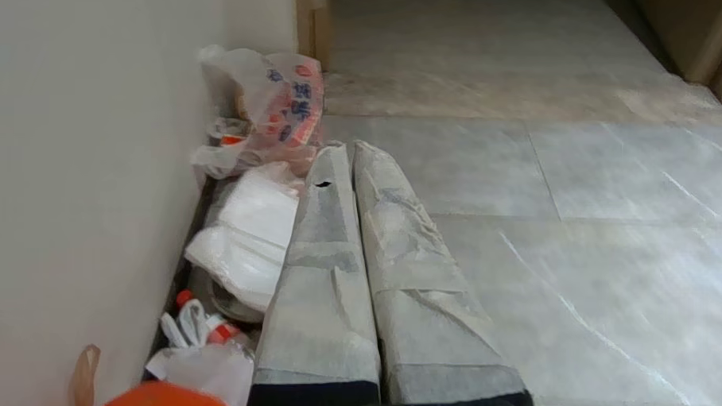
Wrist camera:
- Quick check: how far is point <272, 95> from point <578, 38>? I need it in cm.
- Roughly 117.7 cm.
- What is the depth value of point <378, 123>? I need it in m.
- Close to 1.385 m.
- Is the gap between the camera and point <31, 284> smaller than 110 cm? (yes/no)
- Yes
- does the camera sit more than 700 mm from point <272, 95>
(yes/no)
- Yes
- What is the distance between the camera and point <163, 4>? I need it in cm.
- It's about 80.6 cm away.
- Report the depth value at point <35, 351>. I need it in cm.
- It's about 50.7 cm away.
